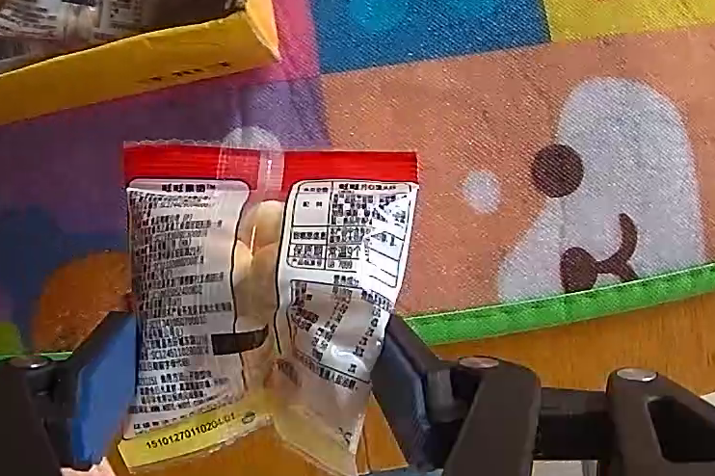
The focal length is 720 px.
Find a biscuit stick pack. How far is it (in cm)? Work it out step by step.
Location: (266, 263)
Endpoints: (135, 307), (388, 317)
Apparent size = sqrt((388 - 135)^2 + (317 - 307)^2) = 253 px
Real size: about 4.4 cm
Distance from the camera = focal length * real size / apparent size = 720 * 4.4 / 253 = 12.5 cm
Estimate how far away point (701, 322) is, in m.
0.26
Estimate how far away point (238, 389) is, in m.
0.13
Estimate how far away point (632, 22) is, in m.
0.27
